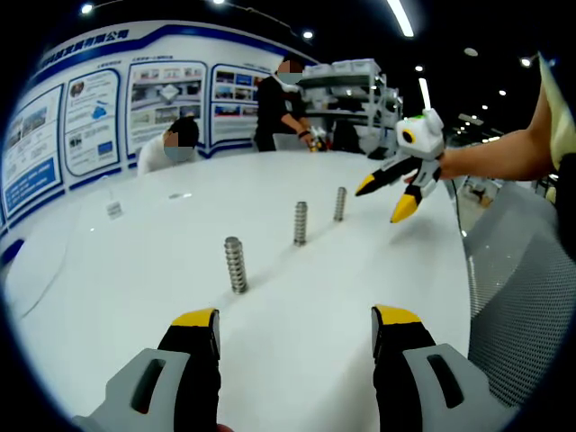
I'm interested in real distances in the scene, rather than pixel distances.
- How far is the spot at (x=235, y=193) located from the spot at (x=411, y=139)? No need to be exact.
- 390 millimeters
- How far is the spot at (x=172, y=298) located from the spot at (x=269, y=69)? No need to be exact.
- 3035 millimeters
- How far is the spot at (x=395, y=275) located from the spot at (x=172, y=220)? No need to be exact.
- 366 millimeters
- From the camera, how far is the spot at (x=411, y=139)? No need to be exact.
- 241 millimeters
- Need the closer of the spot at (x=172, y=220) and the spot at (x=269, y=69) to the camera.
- The spot at (x=172, y=220)
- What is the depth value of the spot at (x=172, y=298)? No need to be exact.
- 154 millimeters
